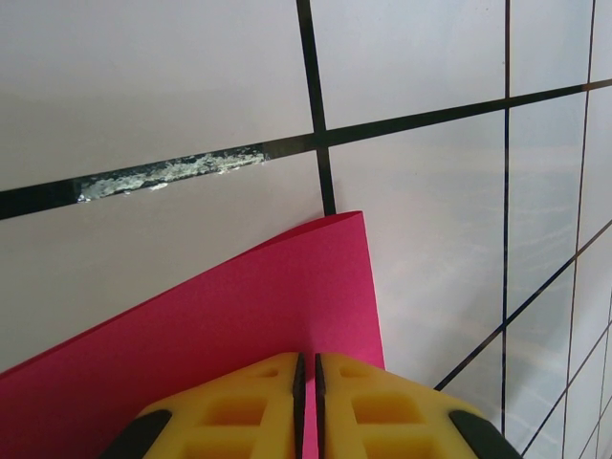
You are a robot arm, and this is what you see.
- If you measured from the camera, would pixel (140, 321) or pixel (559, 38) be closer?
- Pixel (140, 321).
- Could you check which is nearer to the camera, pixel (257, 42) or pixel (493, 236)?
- Pixel (257, 42).
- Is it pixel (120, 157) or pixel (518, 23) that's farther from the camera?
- Pixel (518, 23).
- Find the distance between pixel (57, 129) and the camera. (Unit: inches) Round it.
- 2 in.
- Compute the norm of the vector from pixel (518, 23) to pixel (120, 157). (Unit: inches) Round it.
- 6 in.
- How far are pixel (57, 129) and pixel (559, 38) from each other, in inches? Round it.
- 8 in.
